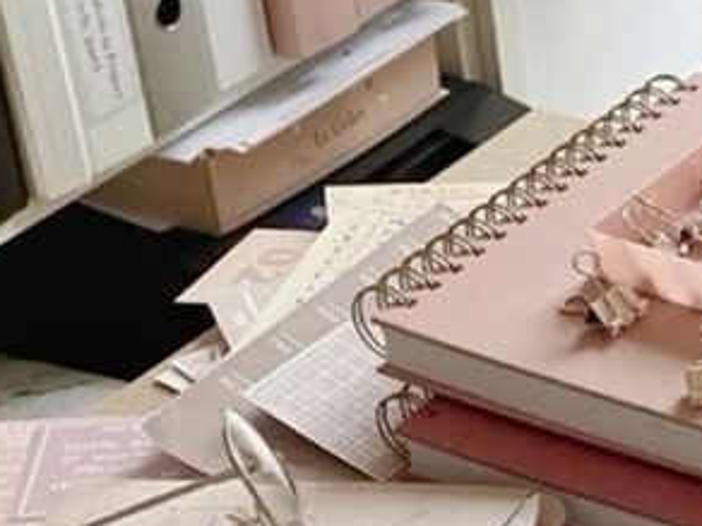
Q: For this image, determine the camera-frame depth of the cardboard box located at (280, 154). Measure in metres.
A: Around 2.50 metres.
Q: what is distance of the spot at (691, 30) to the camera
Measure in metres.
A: Around 3.27 metres.
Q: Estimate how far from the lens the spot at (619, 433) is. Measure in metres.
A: Around 1.55 metres.
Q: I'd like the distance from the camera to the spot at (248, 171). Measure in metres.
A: Around 2.47 metres.
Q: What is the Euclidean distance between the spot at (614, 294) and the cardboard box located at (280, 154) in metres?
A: Around 0.99 metres.
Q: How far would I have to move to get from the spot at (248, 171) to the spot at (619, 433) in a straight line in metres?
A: Around 1.00 metres.
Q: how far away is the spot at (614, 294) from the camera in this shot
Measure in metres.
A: Around 1.57 metres.
